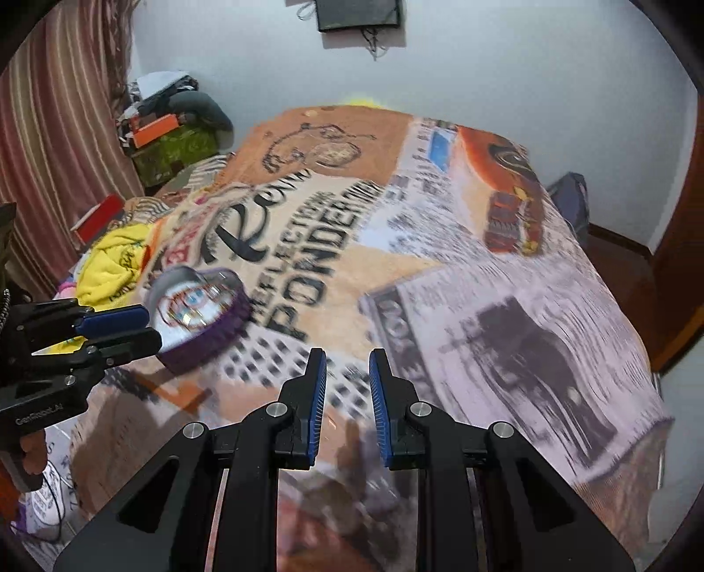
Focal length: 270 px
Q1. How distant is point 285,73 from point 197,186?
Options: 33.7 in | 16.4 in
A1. 33.7 in

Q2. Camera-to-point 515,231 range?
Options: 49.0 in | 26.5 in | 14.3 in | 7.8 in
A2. 14.3 in

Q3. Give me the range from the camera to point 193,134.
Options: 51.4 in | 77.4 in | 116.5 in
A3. 51.4 in

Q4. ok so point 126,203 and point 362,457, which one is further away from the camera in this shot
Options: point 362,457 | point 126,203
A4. point 126,203

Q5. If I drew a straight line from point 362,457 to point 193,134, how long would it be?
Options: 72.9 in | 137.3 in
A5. 72.9 in

